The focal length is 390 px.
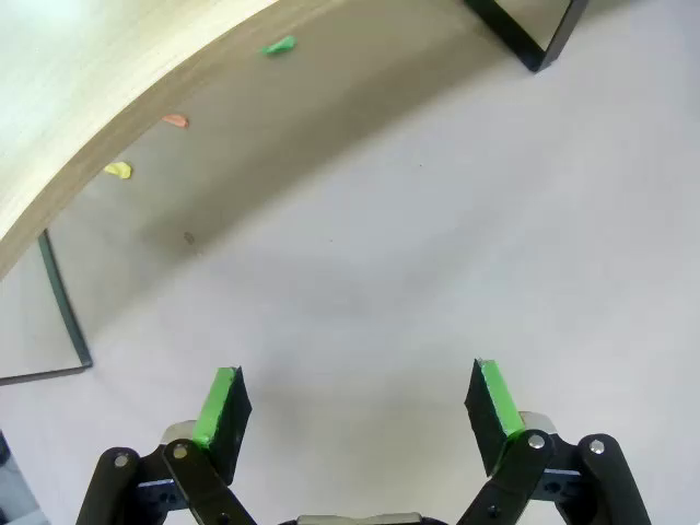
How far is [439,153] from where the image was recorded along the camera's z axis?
228mm

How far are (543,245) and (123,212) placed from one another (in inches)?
11.39

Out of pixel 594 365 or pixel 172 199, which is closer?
pixel 594 365

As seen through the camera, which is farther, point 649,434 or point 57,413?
point 57,413

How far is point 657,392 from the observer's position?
20.4 cm

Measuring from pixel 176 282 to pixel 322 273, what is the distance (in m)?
0.10

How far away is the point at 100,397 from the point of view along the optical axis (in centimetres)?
24.6

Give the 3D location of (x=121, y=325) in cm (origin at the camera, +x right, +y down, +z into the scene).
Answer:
(-16.9, 3.2, 24.8)

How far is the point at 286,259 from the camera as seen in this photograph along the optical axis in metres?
0.23

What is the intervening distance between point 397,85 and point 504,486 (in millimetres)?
234

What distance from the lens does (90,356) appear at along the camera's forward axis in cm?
25.0

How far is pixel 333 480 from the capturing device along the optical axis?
0.735 ft

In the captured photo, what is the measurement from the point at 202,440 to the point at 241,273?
6.04 inches

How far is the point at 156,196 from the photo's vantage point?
0.830 ft

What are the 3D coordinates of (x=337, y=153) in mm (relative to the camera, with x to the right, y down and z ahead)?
(-12, -79, 236)

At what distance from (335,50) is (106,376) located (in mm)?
287

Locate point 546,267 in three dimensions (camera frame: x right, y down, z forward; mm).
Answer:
(113, -8, 218)

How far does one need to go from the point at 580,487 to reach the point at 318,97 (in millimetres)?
252

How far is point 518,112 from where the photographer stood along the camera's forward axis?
0.23 m

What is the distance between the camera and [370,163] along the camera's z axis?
0.761 ft
